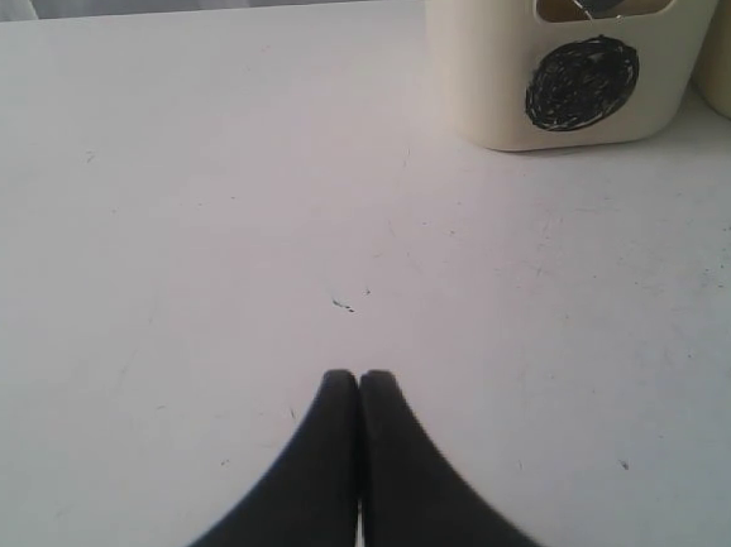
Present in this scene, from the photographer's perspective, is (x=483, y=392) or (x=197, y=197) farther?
(x=197, y=197)

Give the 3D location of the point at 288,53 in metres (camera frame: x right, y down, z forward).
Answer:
(-0.073, -0.209, 0.584)

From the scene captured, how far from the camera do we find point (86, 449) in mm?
268

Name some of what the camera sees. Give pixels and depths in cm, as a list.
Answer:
- circle bin (579, 63): 36.9 cm

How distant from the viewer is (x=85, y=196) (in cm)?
41.3

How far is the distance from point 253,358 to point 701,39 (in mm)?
321

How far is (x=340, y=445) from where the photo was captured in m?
0.089

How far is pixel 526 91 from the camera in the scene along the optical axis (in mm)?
382

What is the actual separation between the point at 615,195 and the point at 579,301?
9.9cm

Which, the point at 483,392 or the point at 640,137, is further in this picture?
the point at 640,137

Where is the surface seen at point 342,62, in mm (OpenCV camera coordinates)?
(-21, -192, 560)

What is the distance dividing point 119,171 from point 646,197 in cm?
34.8

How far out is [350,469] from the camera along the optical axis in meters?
0.088

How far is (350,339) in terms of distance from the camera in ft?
1.003

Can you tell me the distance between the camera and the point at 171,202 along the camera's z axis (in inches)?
15.83

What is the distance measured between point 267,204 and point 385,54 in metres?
0.246

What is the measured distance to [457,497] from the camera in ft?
0.254
